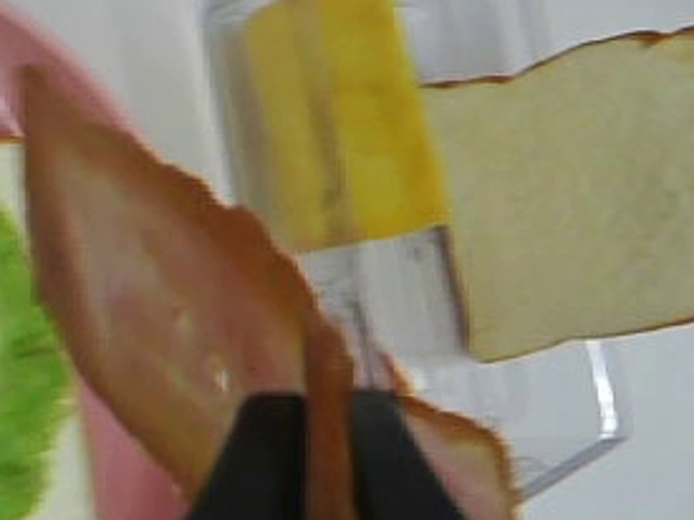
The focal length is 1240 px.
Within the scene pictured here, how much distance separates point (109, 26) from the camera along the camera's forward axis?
0.377m

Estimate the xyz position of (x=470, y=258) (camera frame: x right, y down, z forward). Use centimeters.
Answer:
(4.7, -0.1, 47.4)

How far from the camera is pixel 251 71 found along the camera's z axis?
0.401 m

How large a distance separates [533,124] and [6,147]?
0.670 feet

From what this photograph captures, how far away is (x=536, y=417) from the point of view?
1.675 ft

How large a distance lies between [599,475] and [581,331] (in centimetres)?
12.4

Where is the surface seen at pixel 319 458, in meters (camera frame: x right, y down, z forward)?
(-0.002, 0.016, 0.104)

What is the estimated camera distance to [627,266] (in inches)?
17.19

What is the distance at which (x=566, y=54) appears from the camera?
438 mm

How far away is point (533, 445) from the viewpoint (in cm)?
49.7

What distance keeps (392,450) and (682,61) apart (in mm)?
341

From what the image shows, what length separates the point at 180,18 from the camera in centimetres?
40.0

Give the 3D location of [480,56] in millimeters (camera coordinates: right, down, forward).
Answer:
(56, -85, 519)

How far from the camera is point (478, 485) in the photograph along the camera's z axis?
35.2 centimetres

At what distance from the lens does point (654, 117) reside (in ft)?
1.391

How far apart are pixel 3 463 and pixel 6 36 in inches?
4.20
